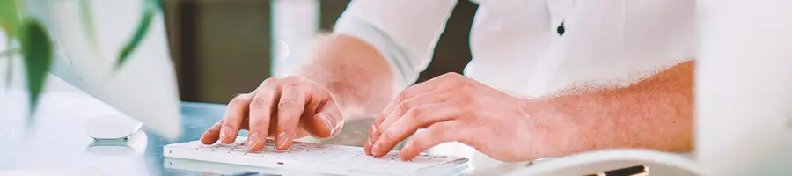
depth reading for the computer mouse: 183 cm
